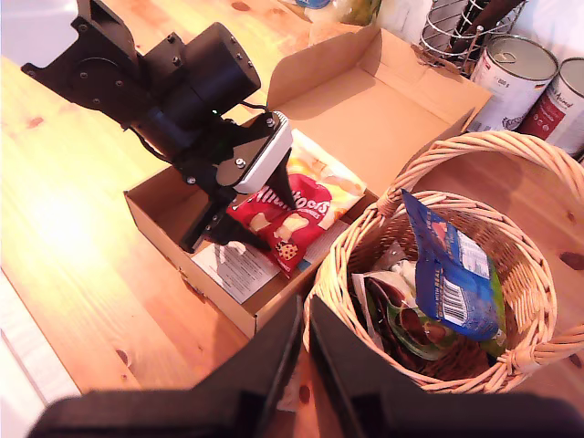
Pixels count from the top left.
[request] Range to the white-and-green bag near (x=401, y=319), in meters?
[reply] Approx. 0.372 m.
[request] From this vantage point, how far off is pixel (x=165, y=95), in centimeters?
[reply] Approx. 30.5 cm.
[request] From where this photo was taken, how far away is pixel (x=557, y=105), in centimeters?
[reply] Approx. 57.0 cm.
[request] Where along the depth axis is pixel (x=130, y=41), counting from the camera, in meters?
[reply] Approx. 0.306 m.
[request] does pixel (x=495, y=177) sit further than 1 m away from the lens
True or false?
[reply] False.
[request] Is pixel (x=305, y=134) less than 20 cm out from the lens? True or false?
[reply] False.
